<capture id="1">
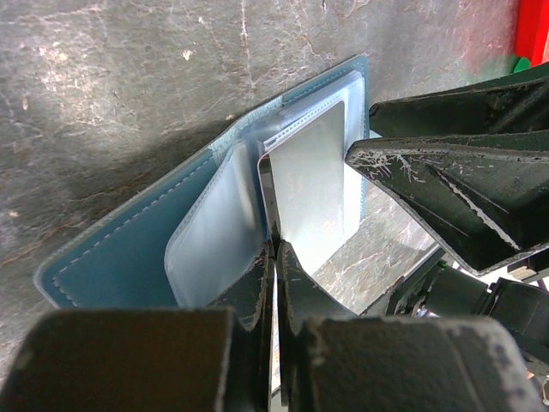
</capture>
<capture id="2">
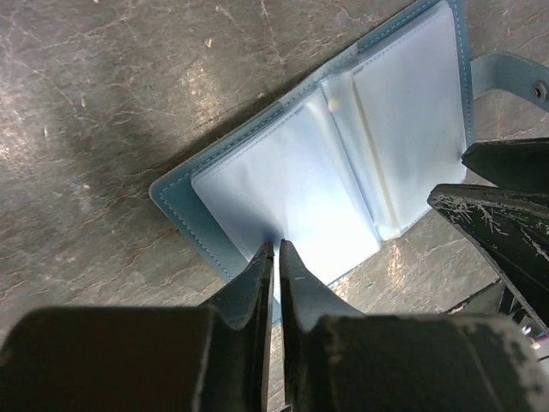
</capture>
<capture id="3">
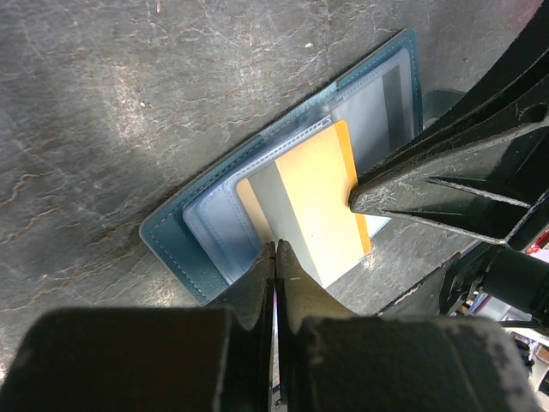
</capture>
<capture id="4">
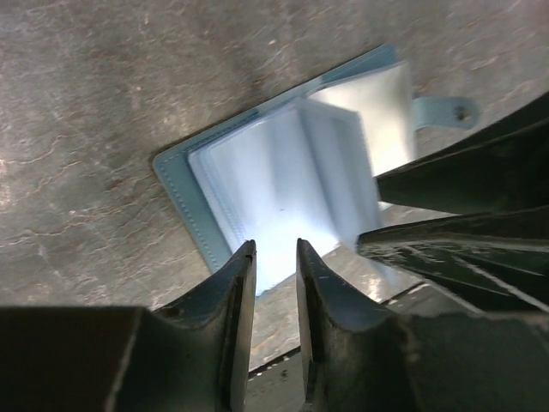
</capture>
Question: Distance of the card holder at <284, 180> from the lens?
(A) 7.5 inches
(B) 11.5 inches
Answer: (A) 7.5 inches

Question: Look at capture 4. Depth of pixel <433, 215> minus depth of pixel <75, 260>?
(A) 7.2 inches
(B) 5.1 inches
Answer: (B) 5.1 inches

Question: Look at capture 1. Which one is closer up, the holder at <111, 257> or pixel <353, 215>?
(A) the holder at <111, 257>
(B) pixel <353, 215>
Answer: (A) the holder at <111, 257>

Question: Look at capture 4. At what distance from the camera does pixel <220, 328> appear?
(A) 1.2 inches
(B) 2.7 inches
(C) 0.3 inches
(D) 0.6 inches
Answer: (B) 2.7 inches

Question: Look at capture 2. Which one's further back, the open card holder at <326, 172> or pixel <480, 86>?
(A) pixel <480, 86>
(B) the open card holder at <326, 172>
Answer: (A) pixel <480, 86>

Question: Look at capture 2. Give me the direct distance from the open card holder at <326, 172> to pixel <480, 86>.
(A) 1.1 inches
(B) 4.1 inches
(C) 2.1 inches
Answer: (B) 4.1 inches

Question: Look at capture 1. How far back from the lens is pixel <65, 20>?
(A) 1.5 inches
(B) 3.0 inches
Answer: (B) 3.0 inches

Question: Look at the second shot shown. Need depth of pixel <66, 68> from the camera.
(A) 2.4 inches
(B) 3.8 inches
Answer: (B) 3.8 inches

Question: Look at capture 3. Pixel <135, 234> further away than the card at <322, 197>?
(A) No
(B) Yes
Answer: (A) No

